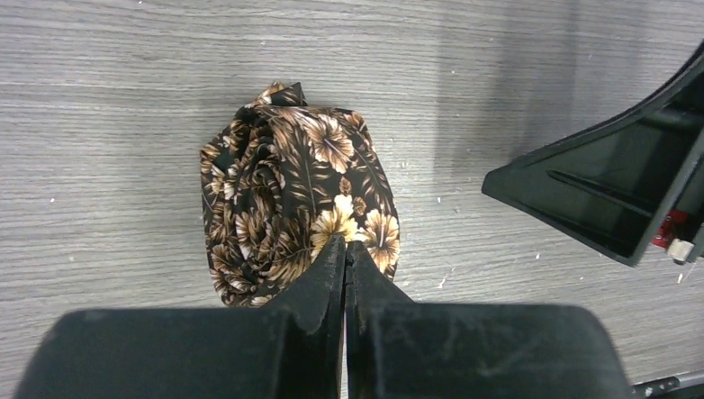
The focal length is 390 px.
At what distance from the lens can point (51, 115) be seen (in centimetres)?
17.8

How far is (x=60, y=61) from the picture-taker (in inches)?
6.89

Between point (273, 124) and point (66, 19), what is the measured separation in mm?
112

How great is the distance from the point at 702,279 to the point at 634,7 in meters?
0.246

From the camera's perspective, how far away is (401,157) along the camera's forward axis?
0.768ft

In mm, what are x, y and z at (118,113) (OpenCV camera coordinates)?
(-113, -41, 186)

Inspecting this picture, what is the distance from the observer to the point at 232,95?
20.0cm

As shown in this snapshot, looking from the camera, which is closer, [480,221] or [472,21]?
[472,21]

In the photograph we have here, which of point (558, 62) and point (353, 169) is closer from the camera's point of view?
point (353, 169)

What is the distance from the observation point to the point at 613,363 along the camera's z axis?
3.1 centimetres

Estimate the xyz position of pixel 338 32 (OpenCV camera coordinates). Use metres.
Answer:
(-0.007, -0.090, 0.210)

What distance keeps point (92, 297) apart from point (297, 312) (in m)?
0.171

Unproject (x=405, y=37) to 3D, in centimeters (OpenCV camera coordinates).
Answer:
(3.1, -9.2, 22.2)

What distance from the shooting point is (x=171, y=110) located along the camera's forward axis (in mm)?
192

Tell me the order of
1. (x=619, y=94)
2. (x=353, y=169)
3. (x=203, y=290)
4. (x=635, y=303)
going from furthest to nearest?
(x=635, y=303) → (x=619, y=94) → (x=203, y=290) → (x=353, y=169)

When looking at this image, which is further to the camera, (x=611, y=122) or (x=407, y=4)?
(x=407, y=4)

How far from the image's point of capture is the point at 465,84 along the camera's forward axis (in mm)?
238

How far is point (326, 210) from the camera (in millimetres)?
151

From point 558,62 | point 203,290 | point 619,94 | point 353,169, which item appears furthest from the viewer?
point 619,94

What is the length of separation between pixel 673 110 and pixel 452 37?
0.119m

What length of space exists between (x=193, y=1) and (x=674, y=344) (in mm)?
459

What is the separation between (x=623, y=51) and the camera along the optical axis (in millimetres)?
270

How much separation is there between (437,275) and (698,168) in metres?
0.145
